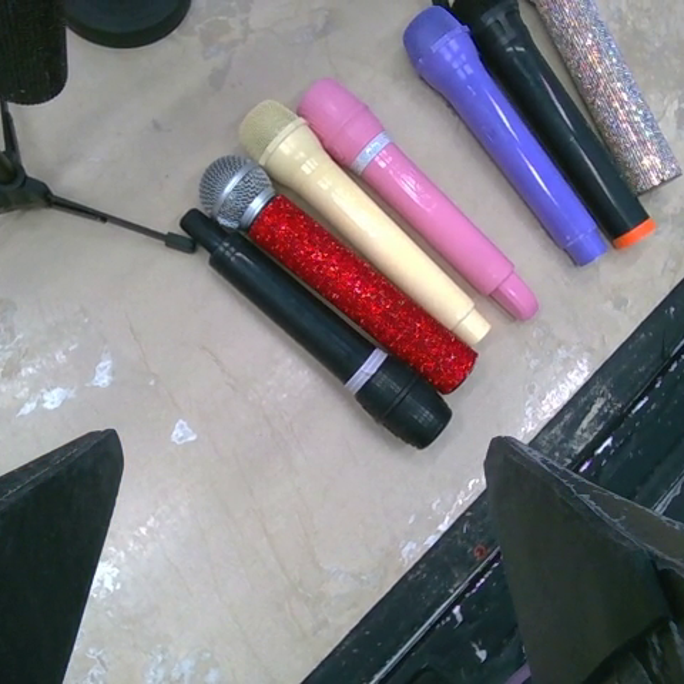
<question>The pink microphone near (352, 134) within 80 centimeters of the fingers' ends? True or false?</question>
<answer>True</answer>
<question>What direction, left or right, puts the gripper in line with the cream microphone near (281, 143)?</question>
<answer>Left</answer>
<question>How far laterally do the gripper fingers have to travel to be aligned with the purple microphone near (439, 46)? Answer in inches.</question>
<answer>Right 3.4 inches</answer>
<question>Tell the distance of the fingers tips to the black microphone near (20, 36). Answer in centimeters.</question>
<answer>Around 21.3 centimeters</answer>
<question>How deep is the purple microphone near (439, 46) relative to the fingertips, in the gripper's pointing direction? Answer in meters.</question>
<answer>Around 0.396 meters</answer>
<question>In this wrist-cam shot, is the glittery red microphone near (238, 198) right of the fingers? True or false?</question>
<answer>False</answer>
